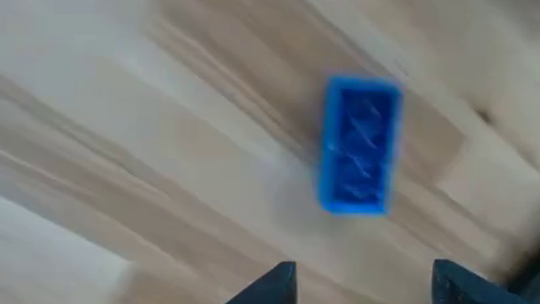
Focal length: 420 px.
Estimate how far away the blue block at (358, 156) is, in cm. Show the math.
True size ~ 6.9 cm
Endpoints: (352, 215), (367, 76)
Size in the image = sqrt((367 - 352)**2 + (215 - 76)**2) = 140 px
Distance from the camera = focal length * true size / size in the image = 420 * 6.9 / 140 = 20.7 cm
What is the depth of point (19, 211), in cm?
20.9
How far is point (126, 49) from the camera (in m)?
0.193
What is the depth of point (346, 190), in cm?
21.5
